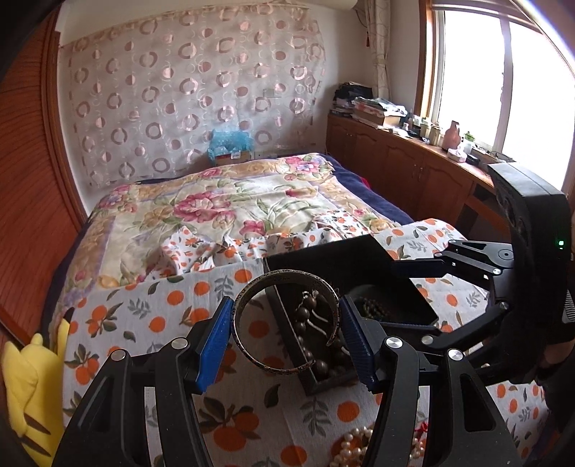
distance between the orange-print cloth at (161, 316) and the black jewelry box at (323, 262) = 19.2 cm
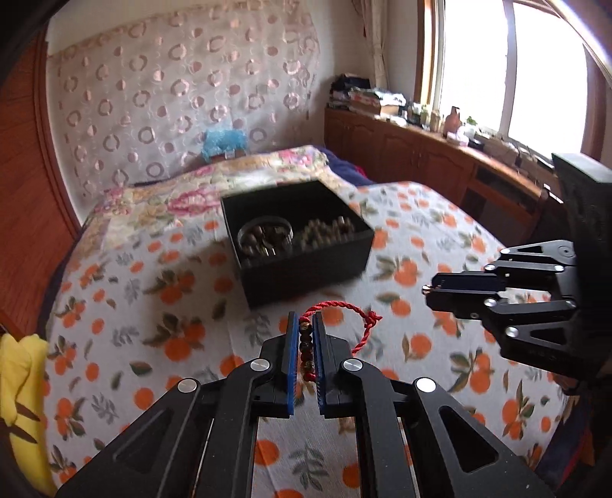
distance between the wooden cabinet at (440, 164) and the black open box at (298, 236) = 131.6 cm
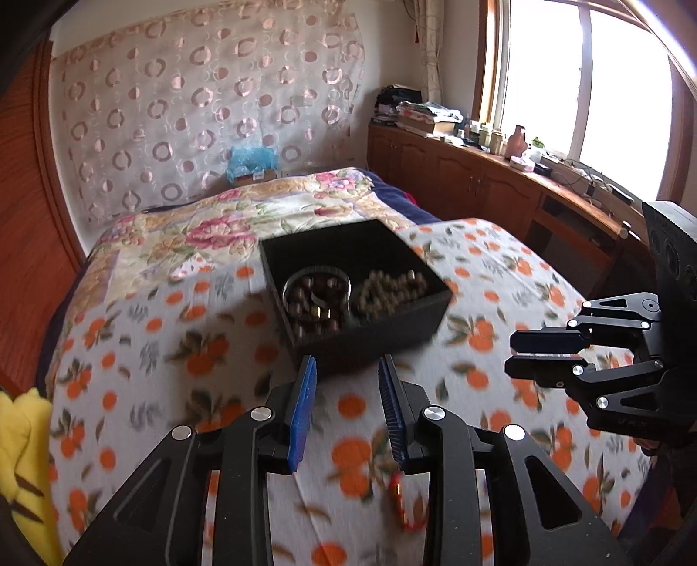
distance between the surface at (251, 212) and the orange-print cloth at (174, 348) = 95.2 cm
